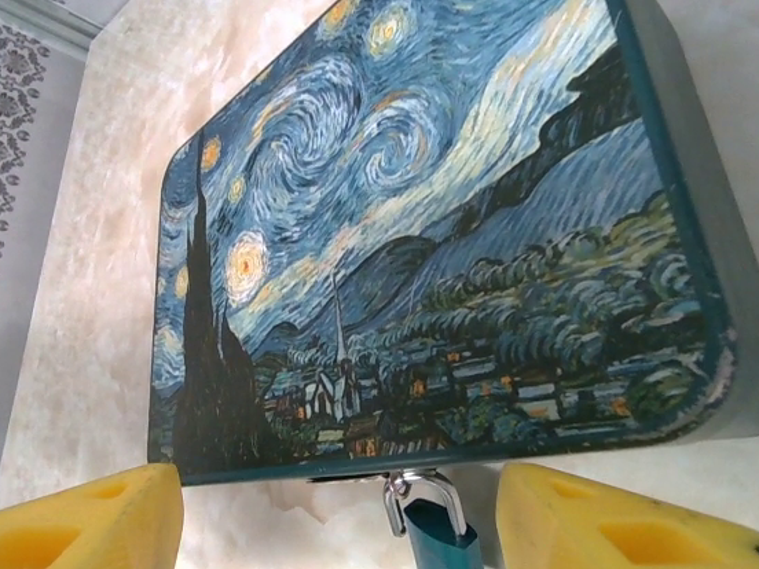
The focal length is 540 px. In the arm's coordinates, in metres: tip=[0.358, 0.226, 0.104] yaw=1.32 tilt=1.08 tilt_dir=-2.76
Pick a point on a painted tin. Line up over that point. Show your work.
Painted tin: pixel (435, 212)
Going straight down, the gripper lands at: (408, 488)
Error right in the image ≈ 0.013 m
Error up in the image ≈ 0.054 m
Image right, in the arm's axes = (cos(yaw), sin(yaw)) = (cos(1.32), sin(1.32)) = (0.248, 0.969)
Image up, in the arm's axes = (-sin(yaw), cos(yaw)) = (-0.969, 0.248)
Move = error right × image right + error up × image up = 0.013 × (0.248, 0.969) + 0.054 × (-0.969, 0.248) = (-0.049, 0.026) m
Target = tip + move = (0.358, 0.226) + (-0.049, 0.026) = (0.309, 0.252) m
Length of the move = √((-0.049)² + 0.026²) = 0.055 m
Lined up to begin with (within 0.02 m)? 0.055 ≥ 0.02, so no
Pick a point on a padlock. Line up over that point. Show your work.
Padlock: pixel (447, 555)
Going straight down, the gripper lands at: (408, 488)
Error right in the image ≈ -0.029 m (measured in the arm's xy plane; from this camera angle, the point appears right of the landing spot)
Error up in the image ≈ -0.019 m
Image right, in the arm's axes = (cos(yaw), sin(yaw)) = (cos(1.32), sin(1.32)) = (0.248, 0.969)
Image up, in the arm's axes = (-sin(yaw), cos(yaw)) = (-0.969, 0.248)
Move = error right × image right + error up × image up = -0.029 × (0.248, 0.969) + (-0.019) × (-0.969, 0.248) = (0.011, -0.033) m
Target = tip + move = (0.358, 0.226) + (0.011, -0.033) = (0.369, 0.193) m
Length of the move = √(0.011² + (-0.033)²) = 0.035 m
Lined up to begin with (within 0.02 m)? 0.035 ≥ 0.02, so no
